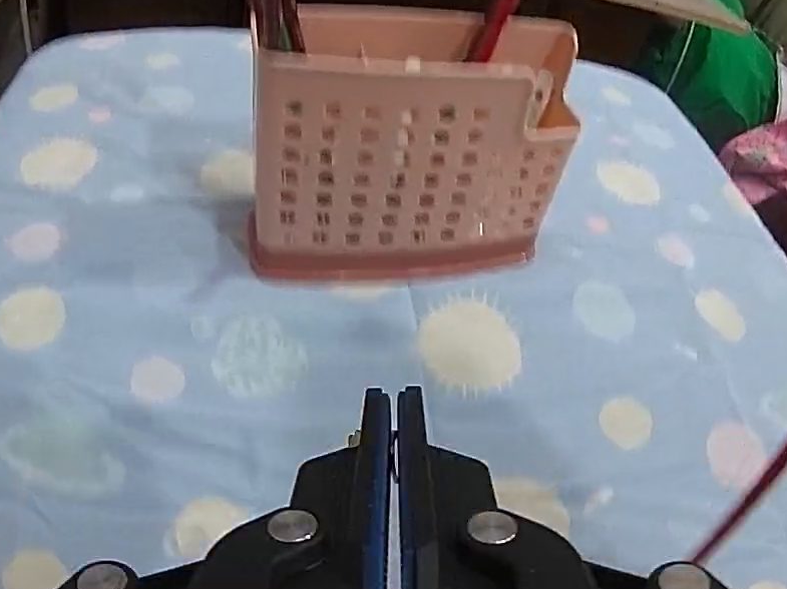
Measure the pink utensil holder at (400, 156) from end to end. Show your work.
True span ≈ 15.9 cm
Edges: (412, 276), (418, 10)
Apparent span = √((418 - 412)² + (276 - 10)²) = 266 px
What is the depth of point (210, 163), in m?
0.429
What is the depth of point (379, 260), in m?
0.369
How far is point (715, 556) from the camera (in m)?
0.273
